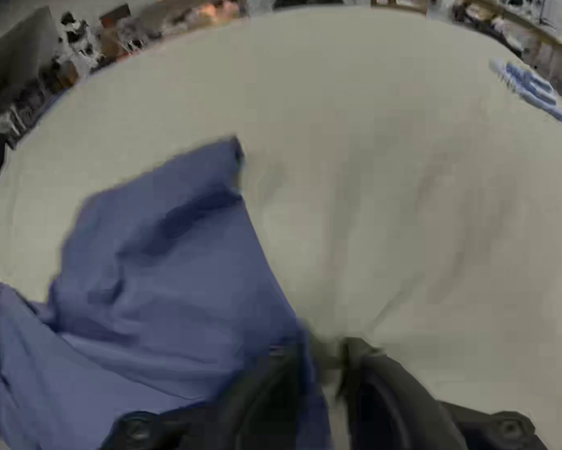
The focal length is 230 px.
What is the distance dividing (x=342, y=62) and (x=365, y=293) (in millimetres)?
270

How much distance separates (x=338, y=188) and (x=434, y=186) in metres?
0.066

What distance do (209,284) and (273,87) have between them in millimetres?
199

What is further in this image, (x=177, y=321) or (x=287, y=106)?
(x=287, y=106)

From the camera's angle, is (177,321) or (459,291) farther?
(177,321)

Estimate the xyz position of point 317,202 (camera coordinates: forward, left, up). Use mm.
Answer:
(138, -22, 14)

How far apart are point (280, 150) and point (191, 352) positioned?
16.9 cm

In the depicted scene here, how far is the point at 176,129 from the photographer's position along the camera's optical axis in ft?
0.682

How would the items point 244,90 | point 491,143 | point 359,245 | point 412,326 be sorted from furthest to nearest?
point 244,90, point 491,143, point 359,245, point 412,326

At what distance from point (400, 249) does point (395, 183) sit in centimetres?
4.6

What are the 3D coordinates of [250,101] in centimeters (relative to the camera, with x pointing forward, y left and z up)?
(21.0, 3.4, 12.2)

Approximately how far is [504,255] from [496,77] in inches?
13.68

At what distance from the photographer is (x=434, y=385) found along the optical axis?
76mm

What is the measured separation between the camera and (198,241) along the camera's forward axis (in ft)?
0.632

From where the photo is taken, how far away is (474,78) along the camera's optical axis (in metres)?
0.202

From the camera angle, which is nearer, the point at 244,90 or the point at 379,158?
the point at 379,158

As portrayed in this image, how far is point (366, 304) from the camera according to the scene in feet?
0.338

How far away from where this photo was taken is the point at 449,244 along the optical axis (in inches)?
4.27

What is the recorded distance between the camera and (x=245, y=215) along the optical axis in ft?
0.545

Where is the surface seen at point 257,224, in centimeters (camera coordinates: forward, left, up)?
(15.1, 1.6, 0.0)

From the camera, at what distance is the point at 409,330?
9.2 centimetres

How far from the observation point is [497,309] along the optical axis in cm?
8.3

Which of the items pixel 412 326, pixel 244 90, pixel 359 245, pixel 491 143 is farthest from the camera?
pixel 244 90
